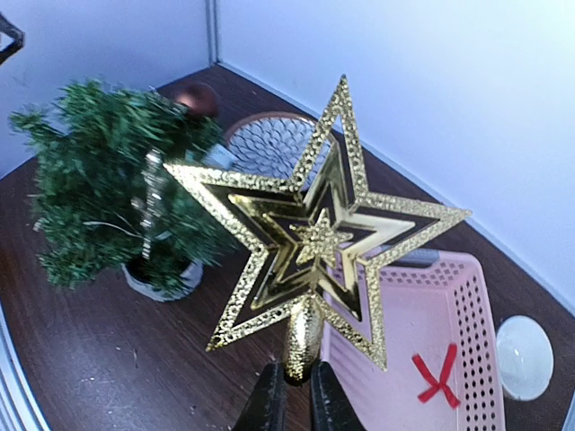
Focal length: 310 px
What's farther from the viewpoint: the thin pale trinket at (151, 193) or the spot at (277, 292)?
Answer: The thin pale trinket at (151, 193)
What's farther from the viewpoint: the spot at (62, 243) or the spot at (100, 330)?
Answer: The spot at (100, 330)
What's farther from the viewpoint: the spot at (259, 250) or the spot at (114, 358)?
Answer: The spot at (114, 358)
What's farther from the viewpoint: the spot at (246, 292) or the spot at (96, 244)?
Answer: The spot at (96, 244)
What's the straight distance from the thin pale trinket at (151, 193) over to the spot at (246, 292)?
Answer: Approximately 5.8 in
